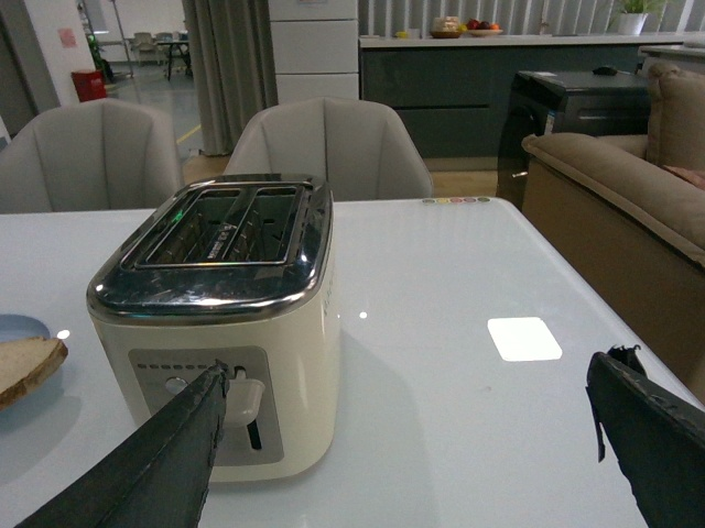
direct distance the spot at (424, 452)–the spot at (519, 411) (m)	0.11
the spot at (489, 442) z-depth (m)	0.39
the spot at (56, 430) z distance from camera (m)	0.41
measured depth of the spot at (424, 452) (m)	0.38
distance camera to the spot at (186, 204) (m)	0.39
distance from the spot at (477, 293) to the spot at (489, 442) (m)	0.24
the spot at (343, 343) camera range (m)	0.51
